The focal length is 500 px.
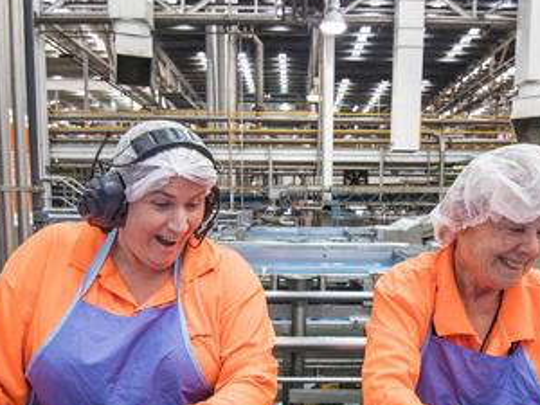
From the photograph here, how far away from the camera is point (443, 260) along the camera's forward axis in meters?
1.56

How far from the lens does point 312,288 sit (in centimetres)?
411

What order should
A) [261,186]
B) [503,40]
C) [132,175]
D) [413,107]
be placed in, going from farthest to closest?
[503,40] → [261,186] → [413,107] → [132,175]

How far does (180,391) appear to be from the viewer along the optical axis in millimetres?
1415

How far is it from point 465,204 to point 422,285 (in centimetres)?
28

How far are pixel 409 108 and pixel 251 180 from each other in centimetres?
365

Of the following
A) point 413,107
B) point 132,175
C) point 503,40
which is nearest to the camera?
point 132,175

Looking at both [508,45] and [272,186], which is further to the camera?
[508,45]

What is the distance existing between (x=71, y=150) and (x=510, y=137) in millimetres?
7377

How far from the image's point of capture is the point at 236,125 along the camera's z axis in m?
8.40

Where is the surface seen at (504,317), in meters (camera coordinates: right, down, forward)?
(0.71, 0.35, 1.45)

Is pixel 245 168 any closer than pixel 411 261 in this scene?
No

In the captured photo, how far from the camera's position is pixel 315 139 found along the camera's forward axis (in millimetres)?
8479

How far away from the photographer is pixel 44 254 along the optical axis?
154 centimetres

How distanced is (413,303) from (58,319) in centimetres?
103

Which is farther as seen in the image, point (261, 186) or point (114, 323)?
point (261, 186)

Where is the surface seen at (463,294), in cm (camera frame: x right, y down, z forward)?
(61, 29, 153)

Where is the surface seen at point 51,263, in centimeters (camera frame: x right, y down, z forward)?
(-64, 18, 152)

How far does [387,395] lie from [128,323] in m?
0.74

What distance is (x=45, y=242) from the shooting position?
5.18 ft

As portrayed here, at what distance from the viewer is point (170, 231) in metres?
1.41

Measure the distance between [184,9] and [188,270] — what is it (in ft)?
25.2

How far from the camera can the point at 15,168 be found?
7.52 feet
